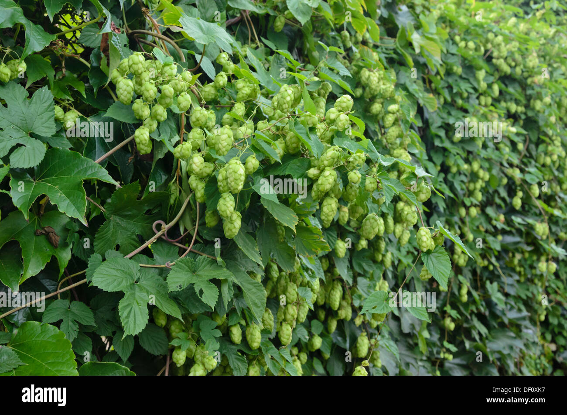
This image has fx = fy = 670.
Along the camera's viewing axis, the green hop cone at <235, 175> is 26.3 in out.
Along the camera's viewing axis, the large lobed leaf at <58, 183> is 26.9 in out.
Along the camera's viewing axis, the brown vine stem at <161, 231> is 29.9 in out.
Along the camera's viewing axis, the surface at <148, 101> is 28.2 in out.
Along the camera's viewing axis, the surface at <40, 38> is 28.5 in out.
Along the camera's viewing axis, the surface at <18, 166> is 26.4 in out.
